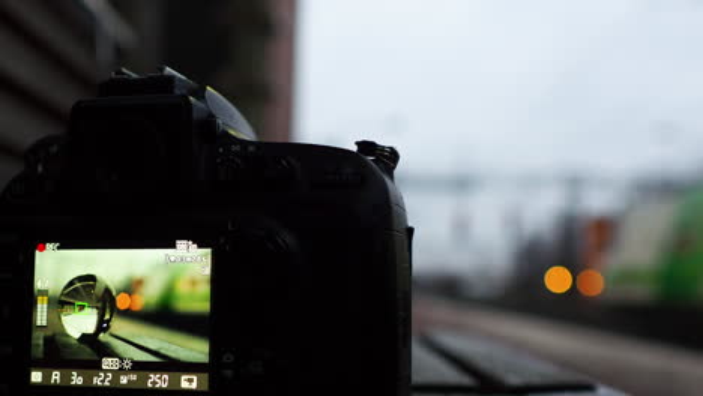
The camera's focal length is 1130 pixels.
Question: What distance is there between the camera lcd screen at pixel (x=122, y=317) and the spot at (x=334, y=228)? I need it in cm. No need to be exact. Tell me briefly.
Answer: Close to 8cm.

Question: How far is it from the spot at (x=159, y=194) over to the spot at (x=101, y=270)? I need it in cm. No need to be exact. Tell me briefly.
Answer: Best guess: 4cm.

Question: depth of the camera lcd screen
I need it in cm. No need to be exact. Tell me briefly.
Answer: Around 41cm.

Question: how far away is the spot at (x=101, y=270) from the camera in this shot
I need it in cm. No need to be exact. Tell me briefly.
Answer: Approximately 41cm.

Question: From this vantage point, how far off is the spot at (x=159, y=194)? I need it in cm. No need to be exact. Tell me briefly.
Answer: Maybe 41cm.

